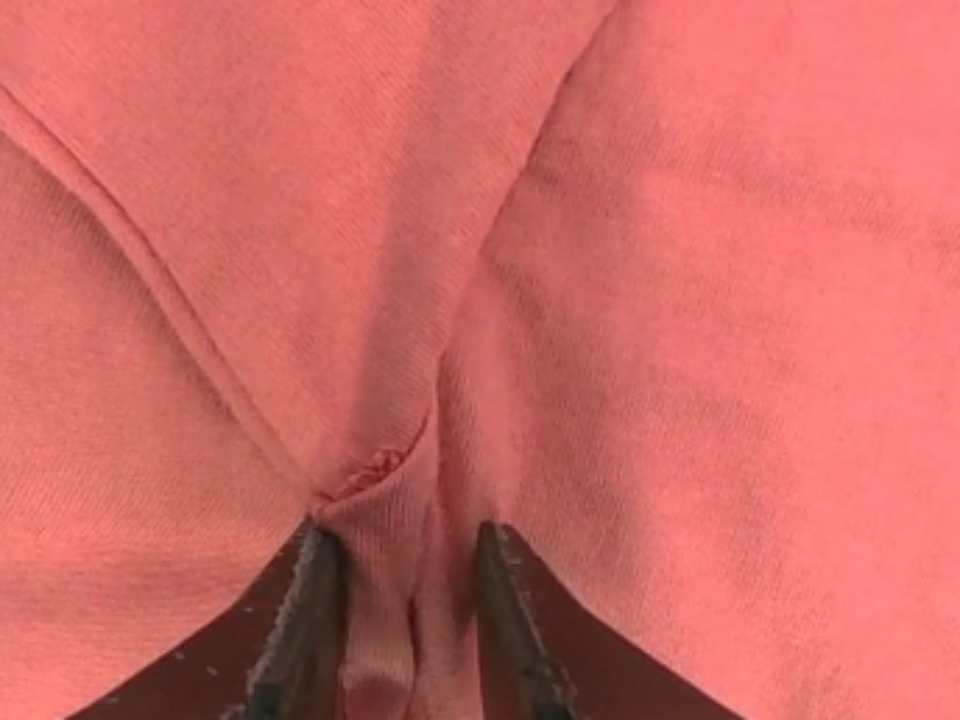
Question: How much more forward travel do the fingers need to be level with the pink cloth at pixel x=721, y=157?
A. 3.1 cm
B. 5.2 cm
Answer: A. 3.1 cm

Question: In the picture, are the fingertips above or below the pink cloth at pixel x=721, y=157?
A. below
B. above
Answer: A. below

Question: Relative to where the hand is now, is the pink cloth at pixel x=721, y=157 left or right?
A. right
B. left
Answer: A. right

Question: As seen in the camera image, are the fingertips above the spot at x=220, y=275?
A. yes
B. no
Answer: B. no

